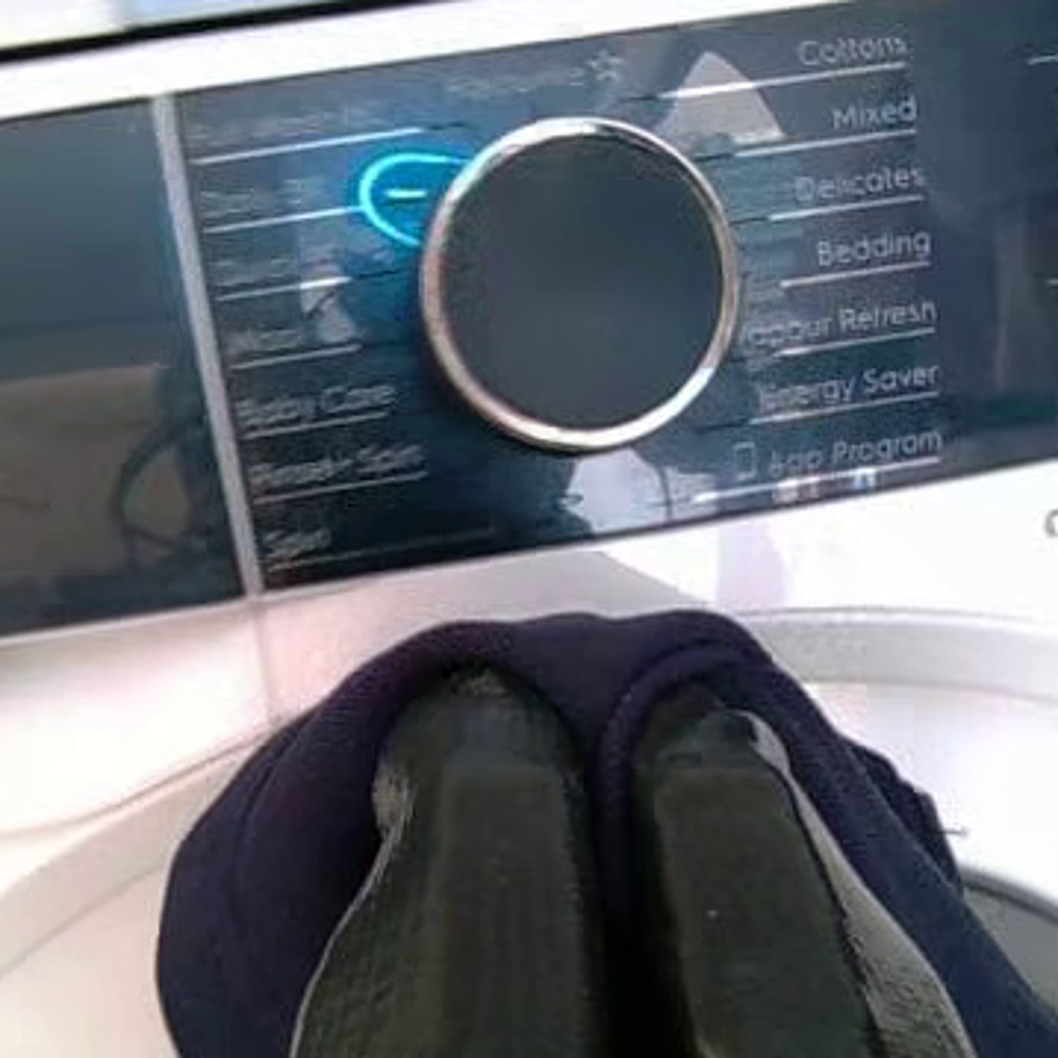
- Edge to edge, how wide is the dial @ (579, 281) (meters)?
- 0.054 m.
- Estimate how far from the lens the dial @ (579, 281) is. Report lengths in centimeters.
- 20.4 cm.
